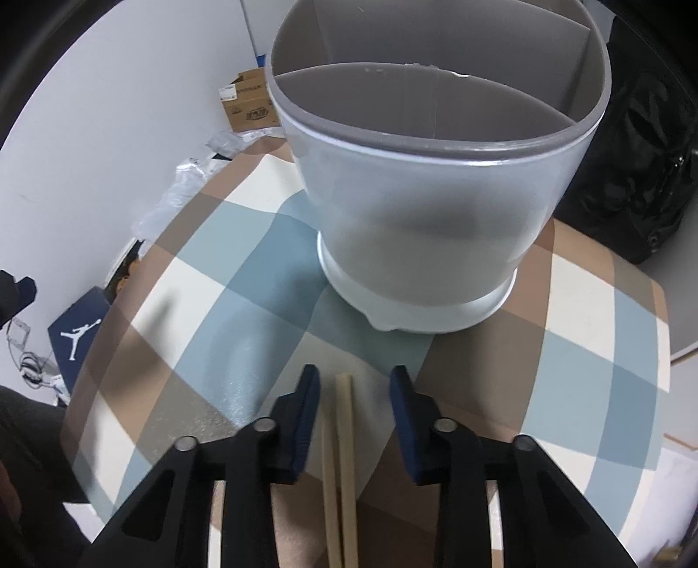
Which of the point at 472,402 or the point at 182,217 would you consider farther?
the point at 182,217

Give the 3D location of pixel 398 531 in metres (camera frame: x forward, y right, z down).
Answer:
(0.090, 0.020, 0.105)

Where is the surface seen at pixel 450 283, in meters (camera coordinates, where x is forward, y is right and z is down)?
(0.091, 0.033, -0.007)

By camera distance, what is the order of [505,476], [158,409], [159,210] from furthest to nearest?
[159,210] → [158,409] → [505,476]

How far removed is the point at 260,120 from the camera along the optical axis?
77.1 centimetres

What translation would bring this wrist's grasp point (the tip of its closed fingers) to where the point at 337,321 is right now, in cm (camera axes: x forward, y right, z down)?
(1.1, -1.1, -2.7)

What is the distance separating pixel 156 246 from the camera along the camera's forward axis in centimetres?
18.0

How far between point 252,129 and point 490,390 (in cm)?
107.9

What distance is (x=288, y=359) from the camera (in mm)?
133

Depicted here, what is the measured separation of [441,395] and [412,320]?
0.040 meters

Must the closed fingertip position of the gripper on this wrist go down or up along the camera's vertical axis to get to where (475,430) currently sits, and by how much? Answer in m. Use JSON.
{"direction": "down", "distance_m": 0.024}

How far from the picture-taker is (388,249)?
8.1 cm

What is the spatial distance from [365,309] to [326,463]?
0.245ft

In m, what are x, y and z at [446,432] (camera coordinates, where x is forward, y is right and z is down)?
(0.072, 0.028, 0.039)

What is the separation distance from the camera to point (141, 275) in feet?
0.551

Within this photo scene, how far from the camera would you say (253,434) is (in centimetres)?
7.1

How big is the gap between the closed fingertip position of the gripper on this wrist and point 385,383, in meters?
0.014

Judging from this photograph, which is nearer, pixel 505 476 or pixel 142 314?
pixel 505 476

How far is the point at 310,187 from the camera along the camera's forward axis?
0.080 meters

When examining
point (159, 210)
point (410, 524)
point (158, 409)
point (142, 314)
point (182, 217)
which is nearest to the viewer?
point (410, 524)

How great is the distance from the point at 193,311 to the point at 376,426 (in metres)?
0.130

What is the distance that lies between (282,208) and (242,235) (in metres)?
0.035

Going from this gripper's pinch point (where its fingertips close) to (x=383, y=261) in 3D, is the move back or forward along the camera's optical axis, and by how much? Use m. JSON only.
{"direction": "back", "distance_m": 0.041}

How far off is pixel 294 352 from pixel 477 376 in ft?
0.310

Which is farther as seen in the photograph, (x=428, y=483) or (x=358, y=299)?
(x=358, y=299)

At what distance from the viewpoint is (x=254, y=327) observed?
0.467 feet

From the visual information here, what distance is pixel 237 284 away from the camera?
0.512 ft
